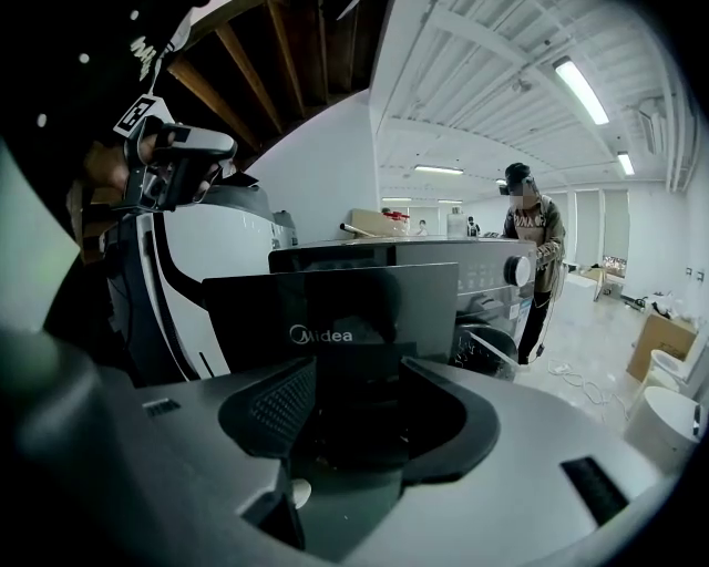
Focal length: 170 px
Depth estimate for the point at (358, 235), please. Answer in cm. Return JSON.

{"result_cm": 103.1}

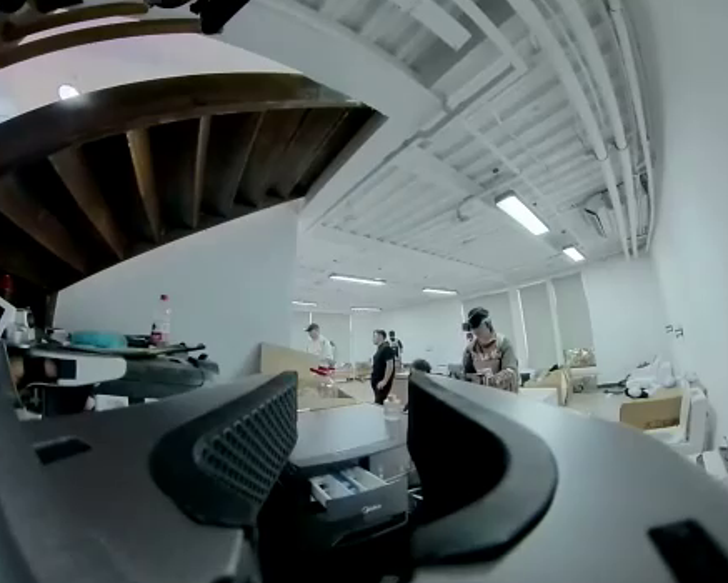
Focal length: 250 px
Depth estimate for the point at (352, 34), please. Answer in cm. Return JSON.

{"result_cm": 82.2}

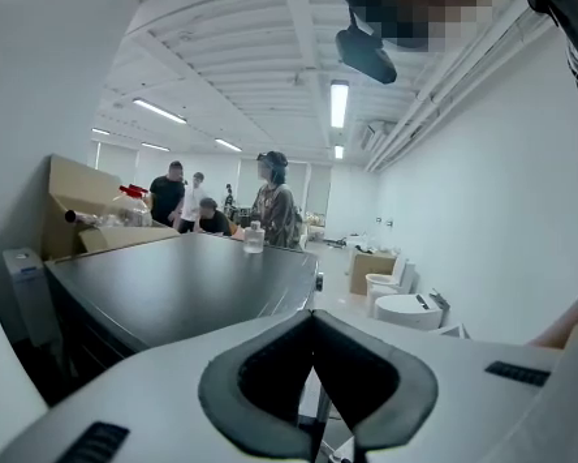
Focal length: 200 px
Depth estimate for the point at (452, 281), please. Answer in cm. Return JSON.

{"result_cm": 154.3}

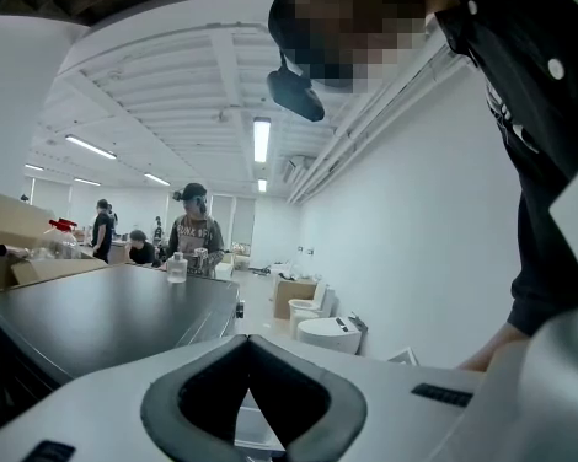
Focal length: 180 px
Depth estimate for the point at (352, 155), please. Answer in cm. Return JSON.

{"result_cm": 240.2}

